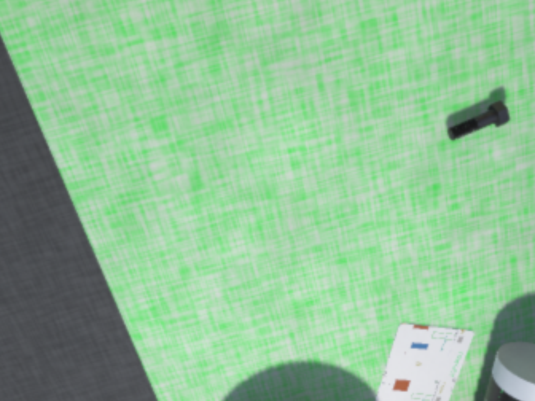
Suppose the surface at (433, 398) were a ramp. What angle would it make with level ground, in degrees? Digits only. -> 0
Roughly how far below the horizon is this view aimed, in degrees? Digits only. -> 70
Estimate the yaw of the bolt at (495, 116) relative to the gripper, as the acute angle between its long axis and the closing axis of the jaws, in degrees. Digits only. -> 23
